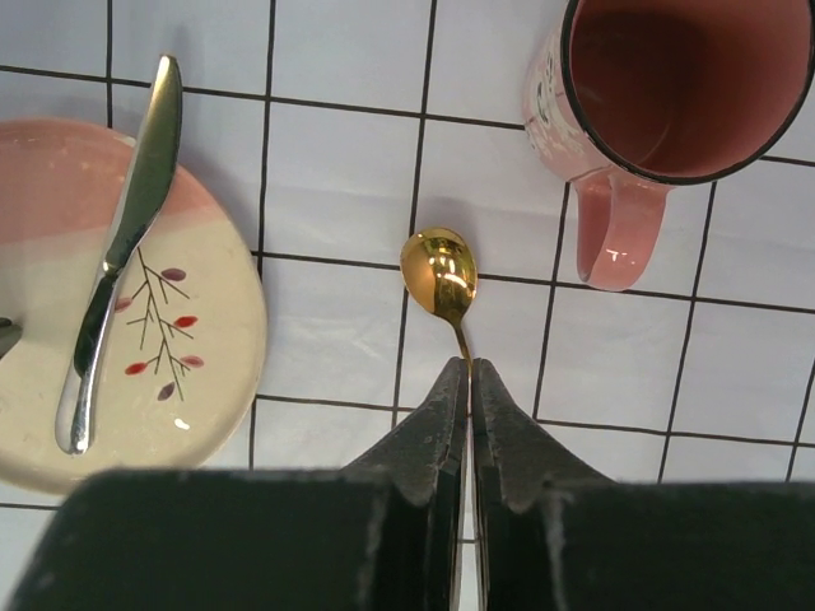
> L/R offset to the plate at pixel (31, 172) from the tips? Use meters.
left: 0.230 m
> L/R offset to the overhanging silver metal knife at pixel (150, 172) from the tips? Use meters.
left: 0.165 m
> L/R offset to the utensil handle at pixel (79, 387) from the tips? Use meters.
left: 0.221 m
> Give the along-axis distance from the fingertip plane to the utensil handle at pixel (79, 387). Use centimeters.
7.6 cm
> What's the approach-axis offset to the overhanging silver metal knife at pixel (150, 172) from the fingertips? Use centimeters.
14.8 cm
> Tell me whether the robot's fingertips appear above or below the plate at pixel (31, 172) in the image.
below
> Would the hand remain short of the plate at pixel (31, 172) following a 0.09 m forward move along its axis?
yep
